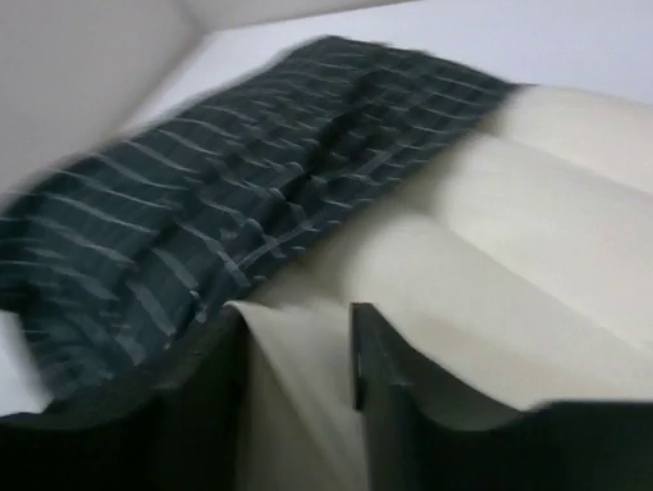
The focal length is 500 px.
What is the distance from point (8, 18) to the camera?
552mm

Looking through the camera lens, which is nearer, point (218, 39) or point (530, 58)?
point (530, 58)

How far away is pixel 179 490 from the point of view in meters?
0.08

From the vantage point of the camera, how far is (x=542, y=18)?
0.44 m

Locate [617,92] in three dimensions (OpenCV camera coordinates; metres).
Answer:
(0.199, -0.104, 0.346)

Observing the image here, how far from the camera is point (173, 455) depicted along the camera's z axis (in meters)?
0.08

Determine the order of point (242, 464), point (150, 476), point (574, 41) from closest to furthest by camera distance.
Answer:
1. point (150, 476)
2. point (242, 464)
3. point (574, 41)

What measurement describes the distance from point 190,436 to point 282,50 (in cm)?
61.5

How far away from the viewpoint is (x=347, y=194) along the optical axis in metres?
0.30

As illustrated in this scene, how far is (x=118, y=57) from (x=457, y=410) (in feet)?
2.31

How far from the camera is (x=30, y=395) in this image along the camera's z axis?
421 millimetres

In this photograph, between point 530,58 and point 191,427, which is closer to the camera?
point 191,427

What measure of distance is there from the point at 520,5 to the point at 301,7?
0.976 ft

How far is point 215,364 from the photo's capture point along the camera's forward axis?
0.346 feet

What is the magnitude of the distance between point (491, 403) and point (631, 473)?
0.05 meters

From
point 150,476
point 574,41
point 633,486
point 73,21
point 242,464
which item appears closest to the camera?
point 633,486

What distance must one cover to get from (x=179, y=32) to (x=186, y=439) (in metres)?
0.74

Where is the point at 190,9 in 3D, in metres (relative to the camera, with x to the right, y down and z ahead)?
(-0.198, -0.342, 0.725)

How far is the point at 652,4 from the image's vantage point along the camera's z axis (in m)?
0.39

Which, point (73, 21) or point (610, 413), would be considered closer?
point (610, 413)

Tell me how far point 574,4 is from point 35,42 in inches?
22.47

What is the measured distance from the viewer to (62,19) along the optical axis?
595mm

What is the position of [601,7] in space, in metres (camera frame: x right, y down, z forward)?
(0.225, -0.195, 0.414)
